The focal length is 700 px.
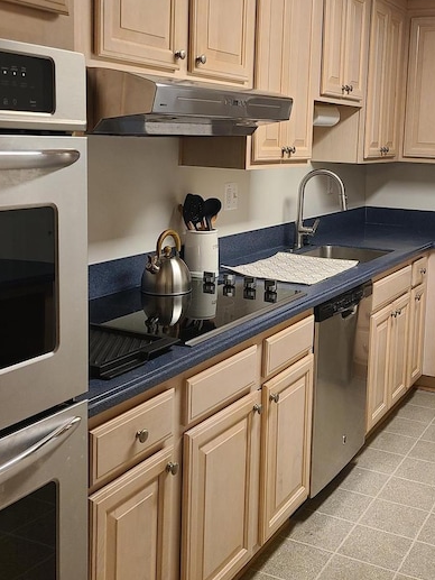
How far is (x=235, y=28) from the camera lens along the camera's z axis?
93.7 inches

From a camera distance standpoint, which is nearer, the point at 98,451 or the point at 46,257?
the point at 46,257

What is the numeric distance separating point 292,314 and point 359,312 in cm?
72

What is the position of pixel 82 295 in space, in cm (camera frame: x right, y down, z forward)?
(-26, 1, 141)

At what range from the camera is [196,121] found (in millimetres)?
2189

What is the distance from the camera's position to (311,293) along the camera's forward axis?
260 centimetres

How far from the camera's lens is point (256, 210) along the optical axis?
3.34 metres

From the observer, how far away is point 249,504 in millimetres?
2325

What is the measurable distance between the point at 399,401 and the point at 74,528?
2.71 metres

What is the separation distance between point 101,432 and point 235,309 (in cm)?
80

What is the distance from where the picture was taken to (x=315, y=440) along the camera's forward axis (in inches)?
108

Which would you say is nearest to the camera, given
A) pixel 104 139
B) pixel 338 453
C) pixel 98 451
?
pixel 98 451

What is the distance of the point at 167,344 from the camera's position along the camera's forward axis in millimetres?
1867

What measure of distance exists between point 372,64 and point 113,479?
2.74 meters

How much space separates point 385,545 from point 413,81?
2.71 metres

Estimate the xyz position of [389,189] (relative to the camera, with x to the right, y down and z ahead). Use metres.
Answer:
(1.17, -0.68, 4.66)

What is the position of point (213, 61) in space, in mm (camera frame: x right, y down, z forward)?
(-14, -758, 2284)

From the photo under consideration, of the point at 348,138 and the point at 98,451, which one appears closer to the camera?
the point at 98,451

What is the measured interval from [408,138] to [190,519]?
9.81 feet

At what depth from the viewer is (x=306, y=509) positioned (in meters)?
2.92

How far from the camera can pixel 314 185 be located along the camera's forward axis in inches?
154

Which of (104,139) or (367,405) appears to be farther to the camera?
(367,405)

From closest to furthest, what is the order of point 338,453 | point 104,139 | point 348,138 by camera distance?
point 104,139, point 338,453, point 348,138
